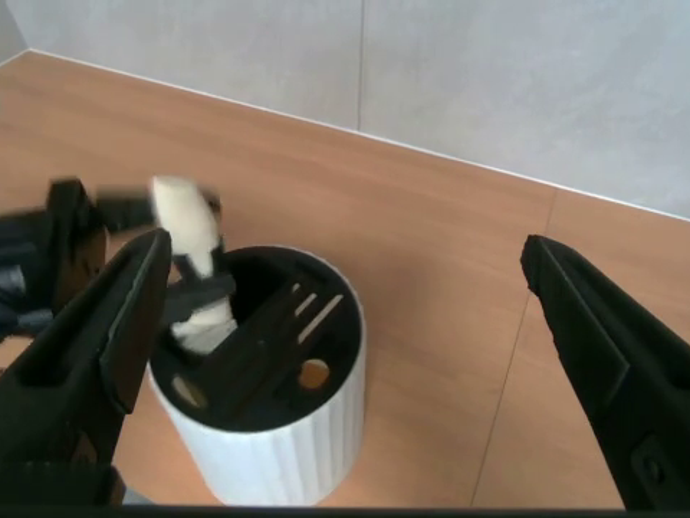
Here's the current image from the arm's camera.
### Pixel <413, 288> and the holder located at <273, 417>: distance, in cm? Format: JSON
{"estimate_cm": 33.1}

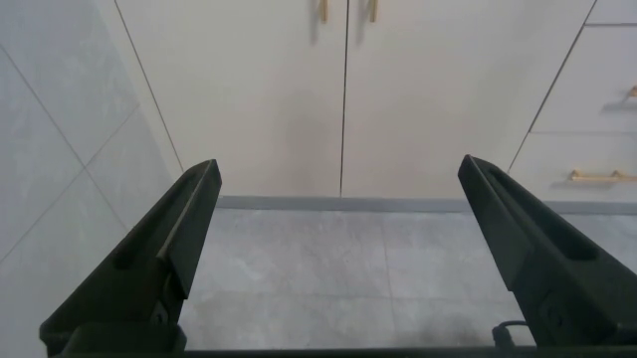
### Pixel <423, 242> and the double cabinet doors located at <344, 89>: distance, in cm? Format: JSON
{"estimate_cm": 49.4}

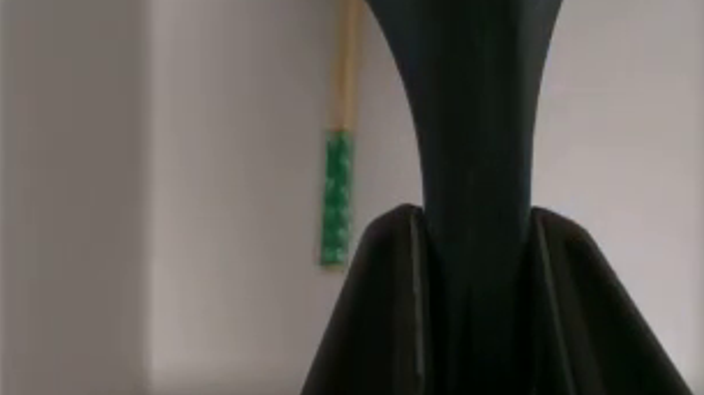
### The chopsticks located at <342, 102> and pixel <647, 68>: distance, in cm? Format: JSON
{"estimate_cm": 16.3}

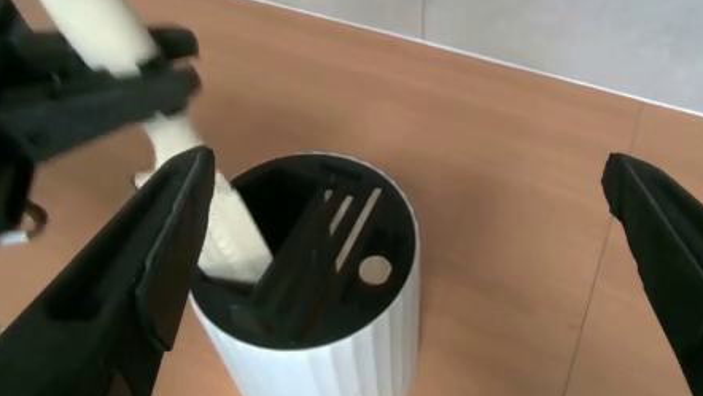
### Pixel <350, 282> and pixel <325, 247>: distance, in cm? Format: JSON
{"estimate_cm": 2.8}

